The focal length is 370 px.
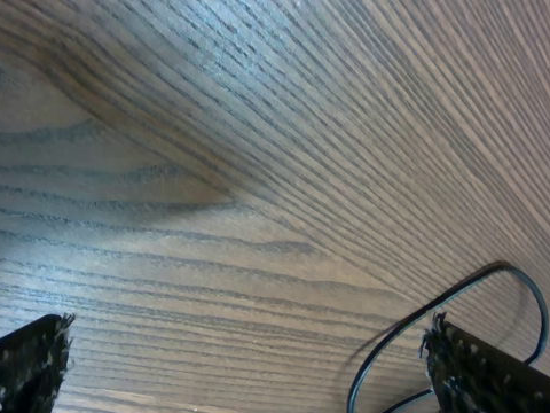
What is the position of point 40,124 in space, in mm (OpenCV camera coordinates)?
(-77, -27, 117)

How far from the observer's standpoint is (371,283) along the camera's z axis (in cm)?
22.7

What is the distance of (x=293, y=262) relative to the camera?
0.192 meters

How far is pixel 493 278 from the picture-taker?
281mm

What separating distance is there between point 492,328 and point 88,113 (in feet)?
1.124

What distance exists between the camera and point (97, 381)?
178mm

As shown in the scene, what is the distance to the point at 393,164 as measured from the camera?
18.8 centimetres

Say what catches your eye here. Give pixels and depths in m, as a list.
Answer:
- desk (230, 138): 0.147 m

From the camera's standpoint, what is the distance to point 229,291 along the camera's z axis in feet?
0.605

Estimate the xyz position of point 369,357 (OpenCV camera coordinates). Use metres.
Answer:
(0.066, 0.107, 0.267)

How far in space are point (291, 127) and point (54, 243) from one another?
0.342ft

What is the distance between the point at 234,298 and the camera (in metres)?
0.188

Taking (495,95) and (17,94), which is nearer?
(17,94)

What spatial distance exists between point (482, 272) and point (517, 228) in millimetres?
37

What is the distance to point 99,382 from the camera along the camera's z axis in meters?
0.179

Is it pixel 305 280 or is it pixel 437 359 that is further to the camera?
pixel 305 280

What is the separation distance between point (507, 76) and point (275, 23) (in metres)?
0.129

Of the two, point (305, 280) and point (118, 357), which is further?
point (305, 280)
